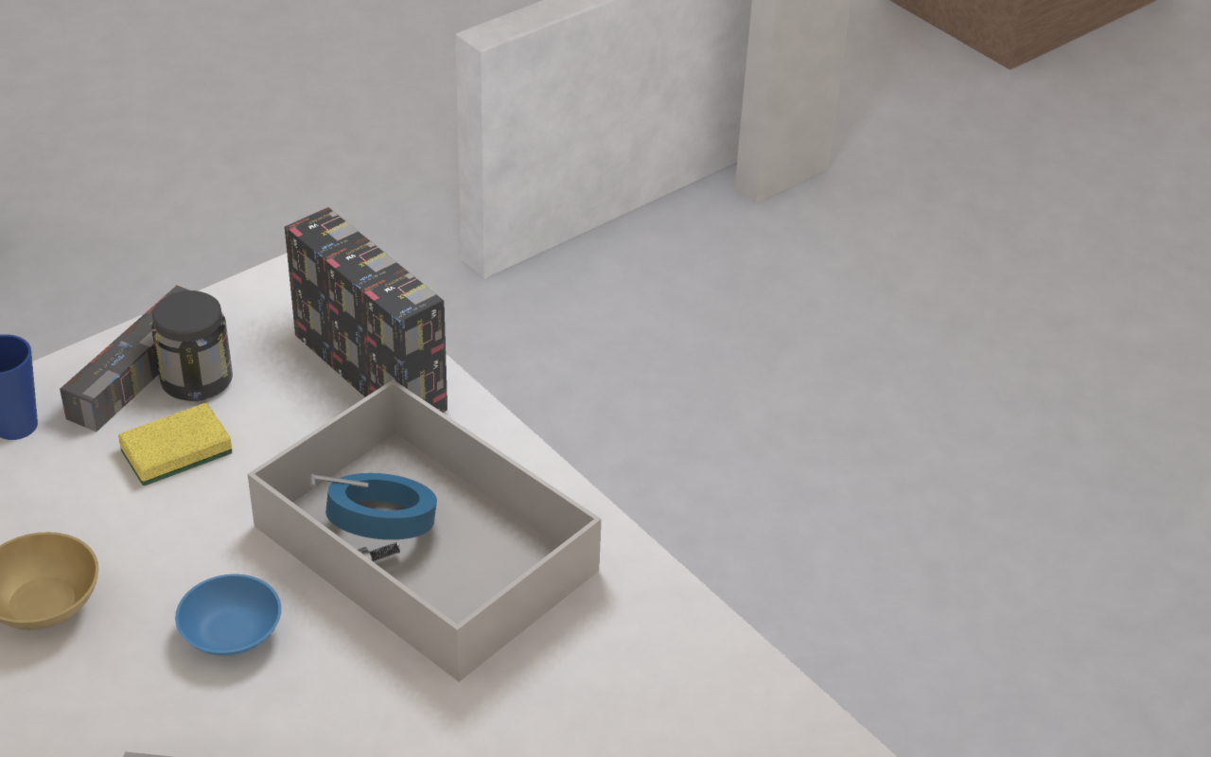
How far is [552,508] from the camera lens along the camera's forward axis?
6.326 feet

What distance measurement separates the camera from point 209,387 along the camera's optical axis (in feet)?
6.865

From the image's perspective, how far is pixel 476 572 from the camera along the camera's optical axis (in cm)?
192.2

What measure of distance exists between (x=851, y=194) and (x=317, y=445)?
5.636 ft

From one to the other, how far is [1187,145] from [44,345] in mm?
2124

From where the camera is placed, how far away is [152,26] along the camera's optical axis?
12.564 feet

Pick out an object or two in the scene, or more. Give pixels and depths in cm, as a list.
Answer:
- hex key (335, 480): 194.7 cm
- bolt (380, 552): 191.7 cm

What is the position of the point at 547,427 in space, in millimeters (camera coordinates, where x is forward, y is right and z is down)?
(2974, -91, 76)

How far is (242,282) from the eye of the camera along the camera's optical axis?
2265mm

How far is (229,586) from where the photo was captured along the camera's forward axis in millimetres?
1877

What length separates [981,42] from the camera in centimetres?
383.0

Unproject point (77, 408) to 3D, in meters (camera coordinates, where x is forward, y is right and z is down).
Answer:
(2.053, -0.570, 0.032)

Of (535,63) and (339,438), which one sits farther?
(535,63)

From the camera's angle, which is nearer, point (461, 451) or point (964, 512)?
point (461, 451)

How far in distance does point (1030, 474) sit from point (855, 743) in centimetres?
123.9

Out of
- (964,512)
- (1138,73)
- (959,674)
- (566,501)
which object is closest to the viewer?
(566,501)

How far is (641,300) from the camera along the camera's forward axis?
10.559 feet

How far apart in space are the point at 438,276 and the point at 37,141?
85.1cm
